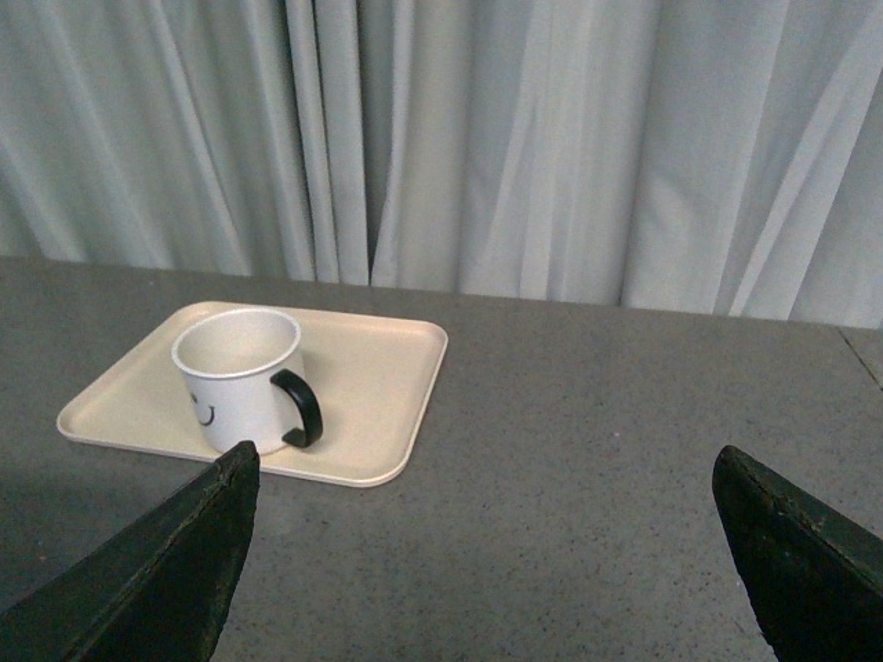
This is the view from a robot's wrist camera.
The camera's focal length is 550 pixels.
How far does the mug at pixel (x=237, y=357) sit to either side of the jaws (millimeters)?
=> left by 178
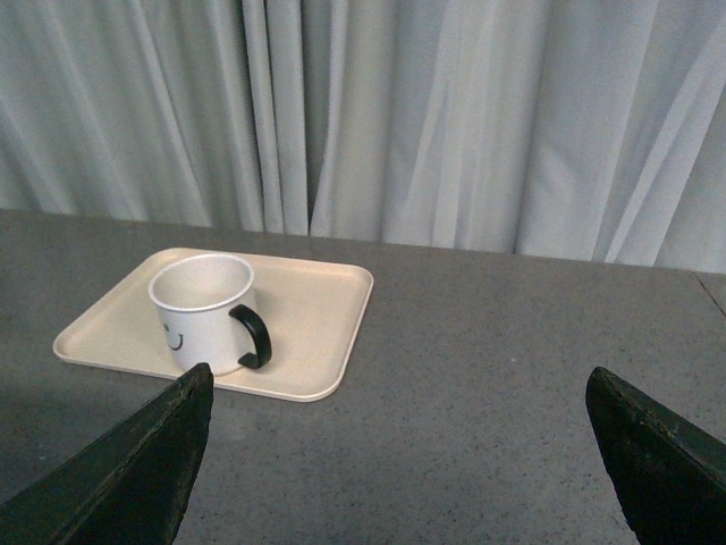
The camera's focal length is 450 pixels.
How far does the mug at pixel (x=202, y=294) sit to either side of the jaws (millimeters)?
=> left by 171
